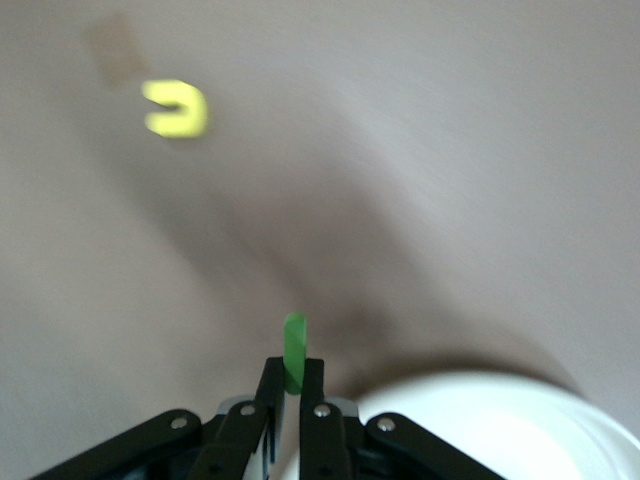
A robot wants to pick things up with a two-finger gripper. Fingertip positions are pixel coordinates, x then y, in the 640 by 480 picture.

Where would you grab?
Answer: [[135, 113], [228, 109]]

